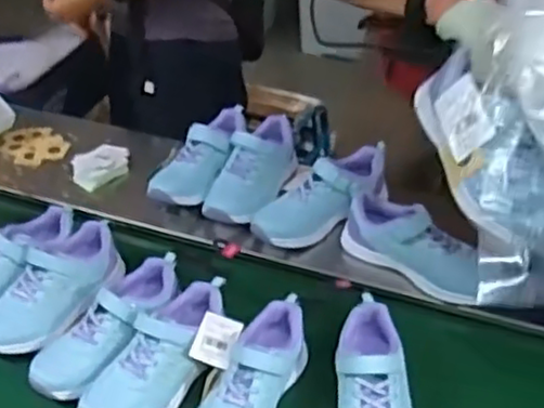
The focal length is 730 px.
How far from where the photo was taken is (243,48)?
1420 mm

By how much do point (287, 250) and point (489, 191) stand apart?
41.2 cm

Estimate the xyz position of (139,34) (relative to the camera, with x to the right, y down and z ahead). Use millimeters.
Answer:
(-242, -304, 1348)

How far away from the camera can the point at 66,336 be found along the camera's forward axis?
0.87 metres

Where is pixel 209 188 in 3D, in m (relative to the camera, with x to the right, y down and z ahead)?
(-0.095, -0.021, 1.098)

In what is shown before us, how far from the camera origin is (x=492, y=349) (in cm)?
95.0

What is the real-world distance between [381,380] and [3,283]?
51.5 cm

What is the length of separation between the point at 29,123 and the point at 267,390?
30.25 inches

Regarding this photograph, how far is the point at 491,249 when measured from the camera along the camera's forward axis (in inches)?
26.32

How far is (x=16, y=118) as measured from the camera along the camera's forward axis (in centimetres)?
133.3

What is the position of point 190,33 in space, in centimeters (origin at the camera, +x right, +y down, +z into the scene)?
(-14.6, -29.7, 131.4)

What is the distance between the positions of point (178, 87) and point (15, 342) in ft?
2.00

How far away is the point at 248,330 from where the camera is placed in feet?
2.88

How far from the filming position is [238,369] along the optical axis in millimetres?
814

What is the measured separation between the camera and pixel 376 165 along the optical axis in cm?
111.3

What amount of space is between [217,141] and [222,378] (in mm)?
436

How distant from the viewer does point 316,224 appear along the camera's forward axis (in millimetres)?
1061

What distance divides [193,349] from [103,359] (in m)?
0.11
